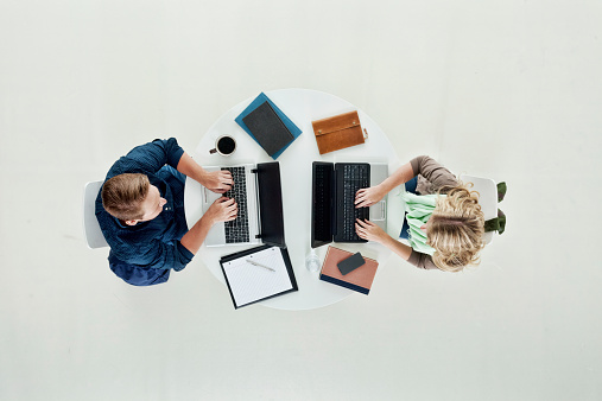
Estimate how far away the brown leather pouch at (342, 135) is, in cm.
161.3
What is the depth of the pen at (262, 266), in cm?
162.1
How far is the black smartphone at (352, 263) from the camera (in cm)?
161.7
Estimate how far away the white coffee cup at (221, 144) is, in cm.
157.3
